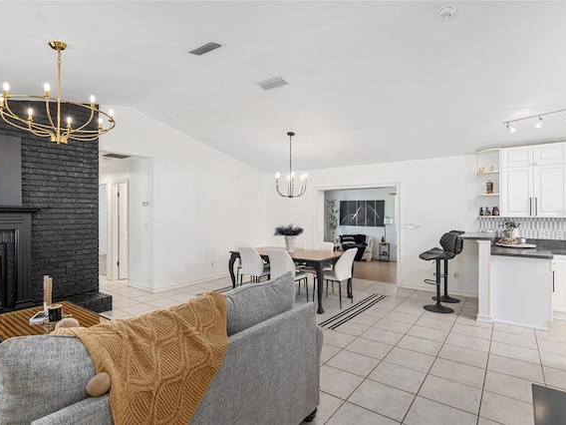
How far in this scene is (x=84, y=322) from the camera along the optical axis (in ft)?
8.73

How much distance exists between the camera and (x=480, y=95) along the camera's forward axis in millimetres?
3805

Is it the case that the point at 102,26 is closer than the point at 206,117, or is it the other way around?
the point at 102,26

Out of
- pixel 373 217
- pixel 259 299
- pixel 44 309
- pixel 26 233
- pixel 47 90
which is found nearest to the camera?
pixel 259 299

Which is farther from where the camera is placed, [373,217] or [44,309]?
[373,217]

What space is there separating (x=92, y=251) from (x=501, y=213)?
619 cm

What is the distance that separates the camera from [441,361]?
3.13m

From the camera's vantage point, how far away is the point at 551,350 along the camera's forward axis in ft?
11.2

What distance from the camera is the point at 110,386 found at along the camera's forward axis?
1.13 meters

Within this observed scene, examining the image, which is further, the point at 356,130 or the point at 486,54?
the point at 356,130

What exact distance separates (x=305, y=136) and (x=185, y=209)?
2.64 meters

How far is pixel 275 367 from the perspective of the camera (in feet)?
5.94

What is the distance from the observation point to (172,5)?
241 centimetres

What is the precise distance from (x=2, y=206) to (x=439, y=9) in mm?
4916

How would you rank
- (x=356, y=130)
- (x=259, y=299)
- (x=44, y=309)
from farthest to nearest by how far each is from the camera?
(x=356, y=130) > (x=44, y=309) > (x=259, y=299)

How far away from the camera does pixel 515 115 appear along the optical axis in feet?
13.7

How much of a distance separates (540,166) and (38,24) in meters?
6.03

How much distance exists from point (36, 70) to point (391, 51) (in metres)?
3.53

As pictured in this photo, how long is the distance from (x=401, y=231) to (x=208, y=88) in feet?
13.9

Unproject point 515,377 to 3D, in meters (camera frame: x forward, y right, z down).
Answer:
(2.85, 1.98, 1.40)

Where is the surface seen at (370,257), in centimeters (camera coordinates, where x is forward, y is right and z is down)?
(948, 249, 130)

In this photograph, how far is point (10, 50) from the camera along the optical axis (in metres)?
2.81

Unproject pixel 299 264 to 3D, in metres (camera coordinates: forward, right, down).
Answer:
(5.73, 0.28, 0.91)
